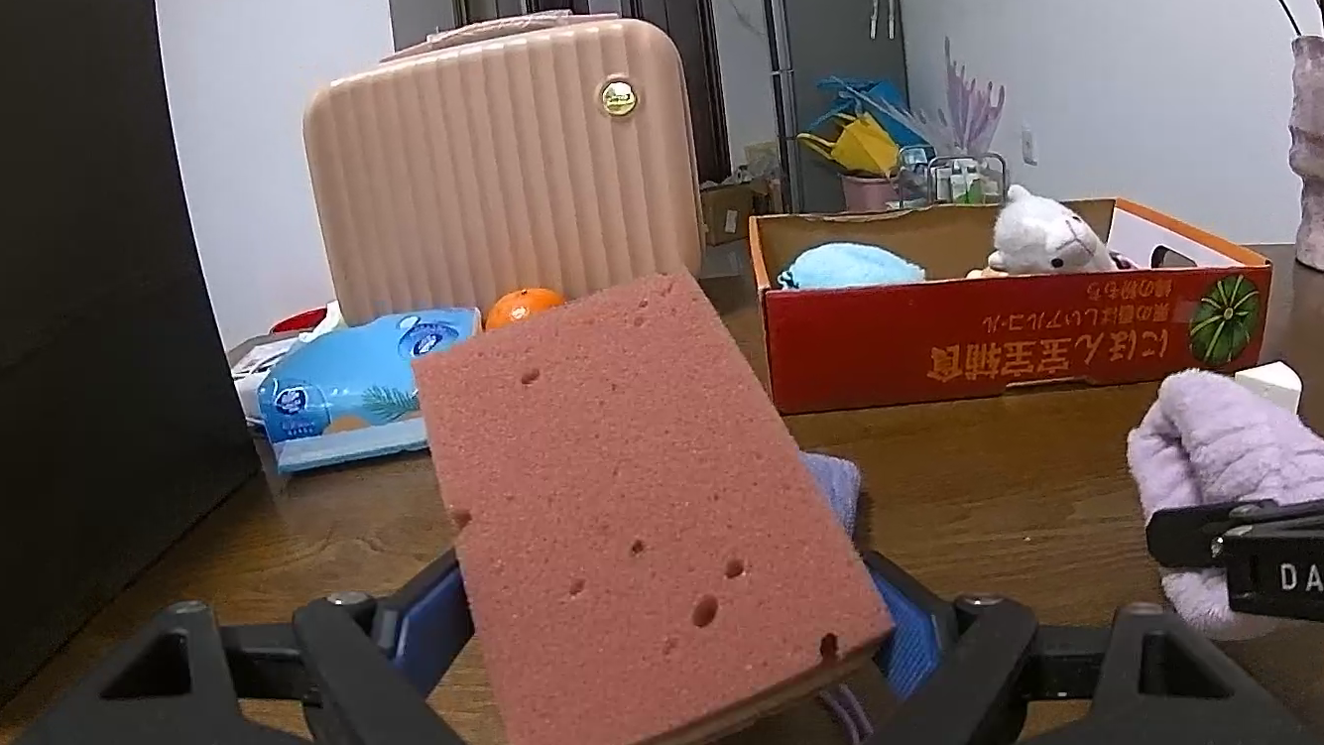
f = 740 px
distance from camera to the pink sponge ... 13.2 centimeters
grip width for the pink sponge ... 6.6 centimeters
